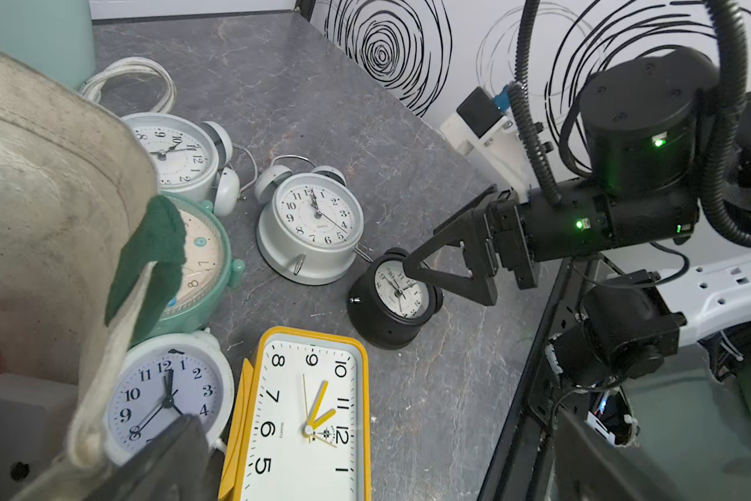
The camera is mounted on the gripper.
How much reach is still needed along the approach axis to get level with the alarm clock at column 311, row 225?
29.1 centimetres
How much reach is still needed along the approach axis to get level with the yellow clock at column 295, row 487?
9.4 centimetres
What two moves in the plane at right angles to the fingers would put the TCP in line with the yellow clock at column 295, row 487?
left 6.0 centimetres, down 19.4 centimetres
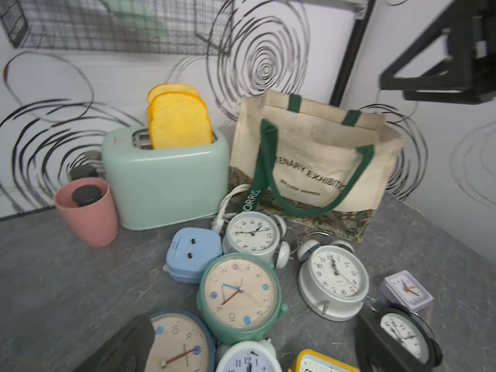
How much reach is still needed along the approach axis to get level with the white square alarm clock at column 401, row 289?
22.4 centimetres
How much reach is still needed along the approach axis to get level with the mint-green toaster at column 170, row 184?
30.9 centimetres
